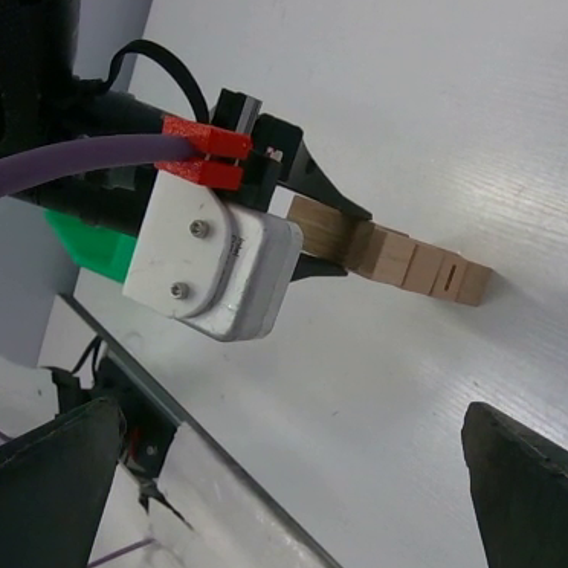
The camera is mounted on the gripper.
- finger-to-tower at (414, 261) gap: 9.3 in
